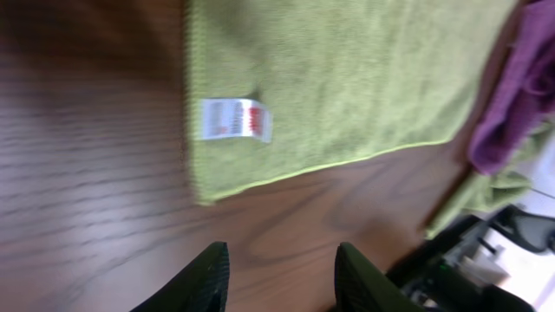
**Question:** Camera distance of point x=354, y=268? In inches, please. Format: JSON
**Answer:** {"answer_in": 2.9}

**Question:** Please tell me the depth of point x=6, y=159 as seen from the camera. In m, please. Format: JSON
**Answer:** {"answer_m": 0.104}

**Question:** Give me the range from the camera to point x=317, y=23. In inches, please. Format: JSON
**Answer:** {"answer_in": 6.2}

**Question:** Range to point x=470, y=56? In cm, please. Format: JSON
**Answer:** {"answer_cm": 27.8}

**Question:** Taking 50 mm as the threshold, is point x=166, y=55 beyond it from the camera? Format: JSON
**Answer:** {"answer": true}

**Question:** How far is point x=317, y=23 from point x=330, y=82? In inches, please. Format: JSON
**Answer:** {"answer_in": 1.5}

